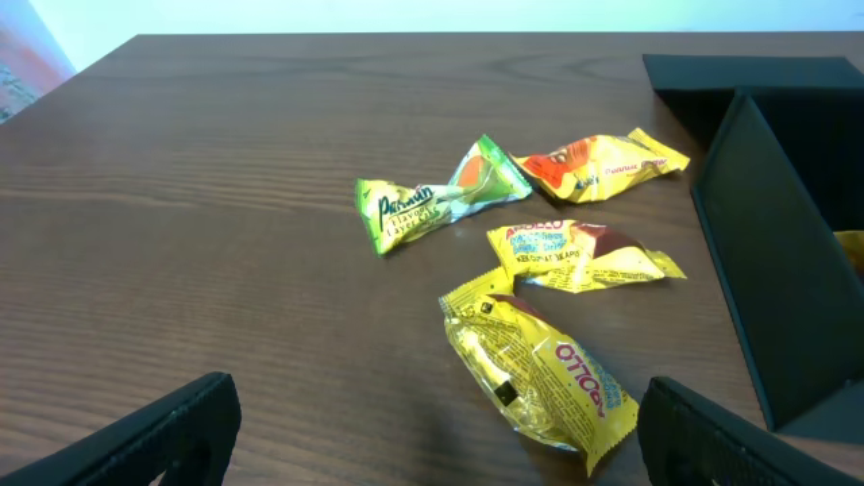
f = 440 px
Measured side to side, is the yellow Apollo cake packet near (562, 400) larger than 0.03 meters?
yes
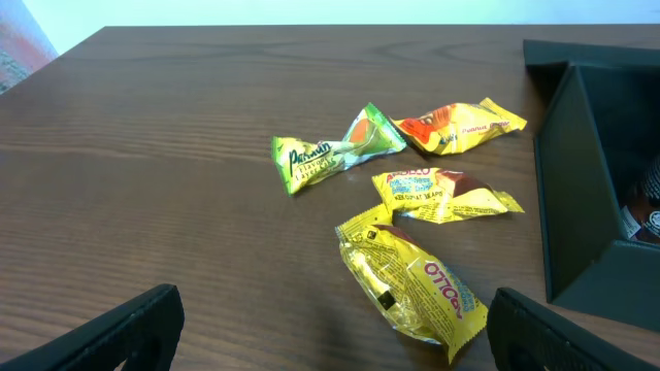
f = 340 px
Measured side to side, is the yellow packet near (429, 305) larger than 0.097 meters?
no
